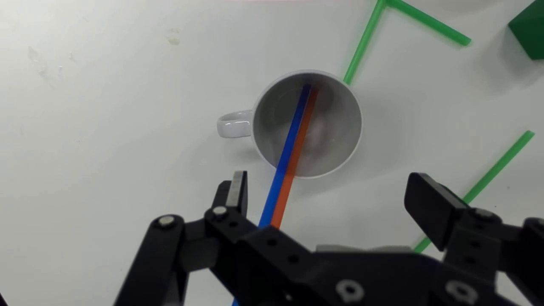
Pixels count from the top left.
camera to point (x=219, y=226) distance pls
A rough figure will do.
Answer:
11 centimeters
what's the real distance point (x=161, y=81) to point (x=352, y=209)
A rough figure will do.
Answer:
27 centimeters
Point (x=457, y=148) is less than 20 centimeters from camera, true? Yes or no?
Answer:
no
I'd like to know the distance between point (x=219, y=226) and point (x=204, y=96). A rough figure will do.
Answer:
24 centimeters
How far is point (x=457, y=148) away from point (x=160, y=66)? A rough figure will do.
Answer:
35 centimeters
